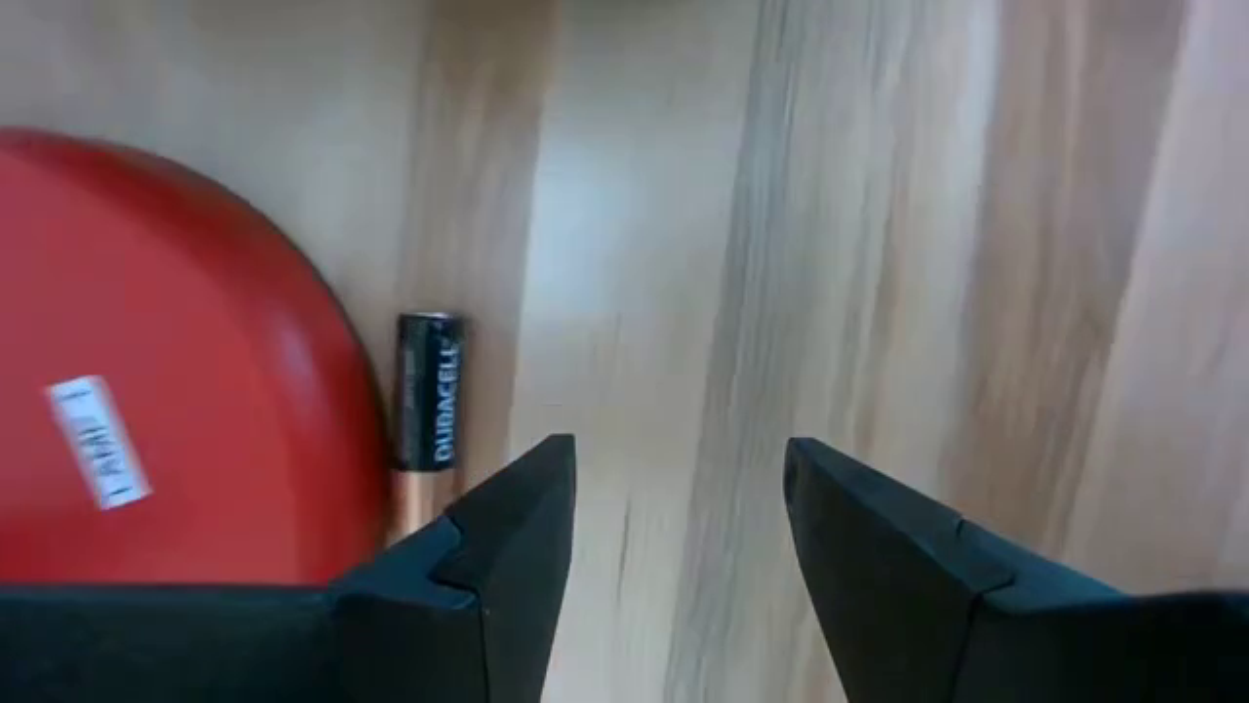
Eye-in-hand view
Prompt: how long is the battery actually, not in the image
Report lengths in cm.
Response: about 4 cm

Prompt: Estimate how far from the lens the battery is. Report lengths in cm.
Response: about 14 cm

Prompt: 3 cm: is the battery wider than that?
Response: no

